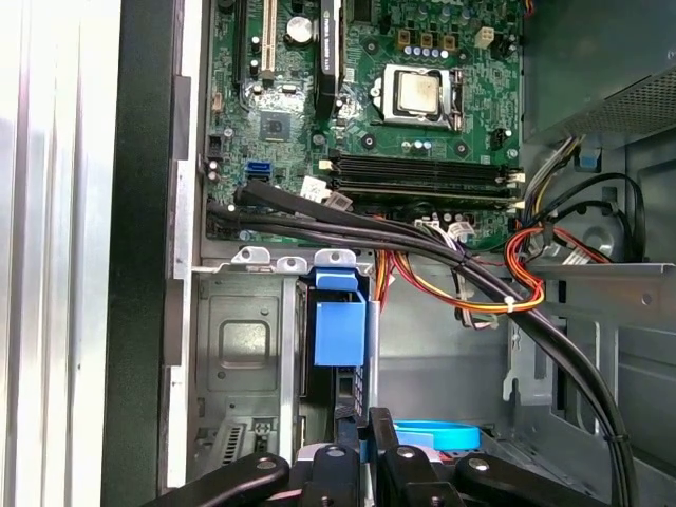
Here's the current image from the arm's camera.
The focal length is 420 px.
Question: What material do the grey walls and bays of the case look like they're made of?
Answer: Sheet metal

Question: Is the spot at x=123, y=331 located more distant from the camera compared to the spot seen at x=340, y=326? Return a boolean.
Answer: false

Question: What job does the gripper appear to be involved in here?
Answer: It seems to be working on the inside of an open desktop computer, near a blue-handled part in the drive area.

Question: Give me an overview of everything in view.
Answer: The view looks down into an open computer case, with a green circuit board at the top and metal bays below it. Black cables and red, orange and yellow wires run across the middle and right. Black gripper fingers reach in from the bottom, near a bright blue plastic part.

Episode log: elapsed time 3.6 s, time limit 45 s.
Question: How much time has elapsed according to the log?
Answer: 3.6 s

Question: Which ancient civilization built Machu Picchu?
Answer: The Inca

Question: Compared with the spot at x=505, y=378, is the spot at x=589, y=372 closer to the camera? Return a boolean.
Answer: true

